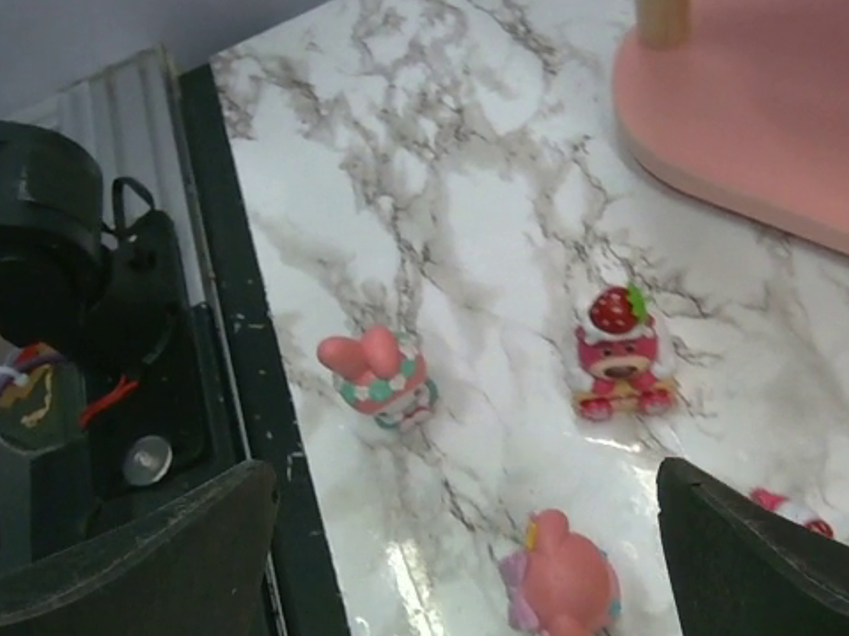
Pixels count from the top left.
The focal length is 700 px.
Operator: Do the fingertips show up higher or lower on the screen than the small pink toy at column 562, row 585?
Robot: Higher
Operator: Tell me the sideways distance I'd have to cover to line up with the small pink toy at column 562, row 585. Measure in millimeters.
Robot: Right by 33 millimeters
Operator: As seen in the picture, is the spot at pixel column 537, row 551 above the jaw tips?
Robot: No
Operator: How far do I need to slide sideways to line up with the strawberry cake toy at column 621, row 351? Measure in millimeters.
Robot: Right by 64 millimeters
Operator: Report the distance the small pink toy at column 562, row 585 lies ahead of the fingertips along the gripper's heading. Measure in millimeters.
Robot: ~30 millimeters
